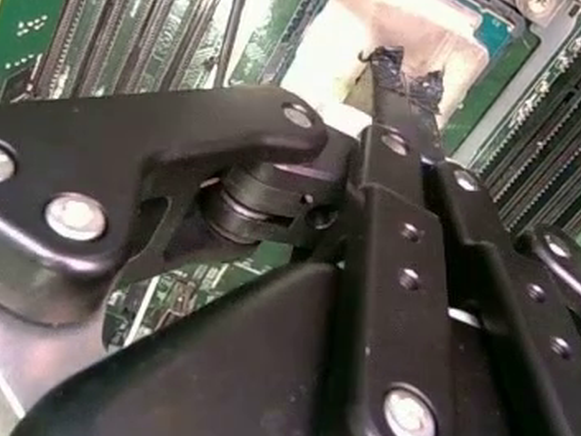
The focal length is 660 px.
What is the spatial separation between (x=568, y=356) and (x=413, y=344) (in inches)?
1.02

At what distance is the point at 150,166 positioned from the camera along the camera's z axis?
8.6cm

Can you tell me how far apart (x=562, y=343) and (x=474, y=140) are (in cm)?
10.1

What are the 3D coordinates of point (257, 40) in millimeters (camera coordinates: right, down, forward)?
(-8, -46, 165)

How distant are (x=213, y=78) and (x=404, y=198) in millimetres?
88

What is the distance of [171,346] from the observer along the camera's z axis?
0.220 feet

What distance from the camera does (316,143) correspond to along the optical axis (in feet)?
0.361

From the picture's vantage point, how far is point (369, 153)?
4.43 inches

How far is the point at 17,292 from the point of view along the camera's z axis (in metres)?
0.069

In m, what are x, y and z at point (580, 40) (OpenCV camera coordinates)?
(0.074, -0.045, 0.159)

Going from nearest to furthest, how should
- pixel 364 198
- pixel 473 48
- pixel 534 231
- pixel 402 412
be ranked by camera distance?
pixel 402 412
pixel 364 198
pixel 534 231
pixel 473 48

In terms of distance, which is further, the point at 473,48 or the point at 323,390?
the point at 473,48

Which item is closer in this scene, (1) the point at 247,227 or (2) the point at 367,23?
(1) the point at 247,227

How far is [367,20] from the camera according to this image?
5.99 inches

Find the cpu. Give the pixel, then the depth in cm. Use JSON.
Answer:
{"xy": [366, 22], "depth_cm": 15.3}

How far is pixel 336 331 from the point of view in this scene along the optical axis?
76 mm

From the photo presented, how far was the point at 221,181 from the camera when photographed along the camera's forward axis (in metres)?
0.109
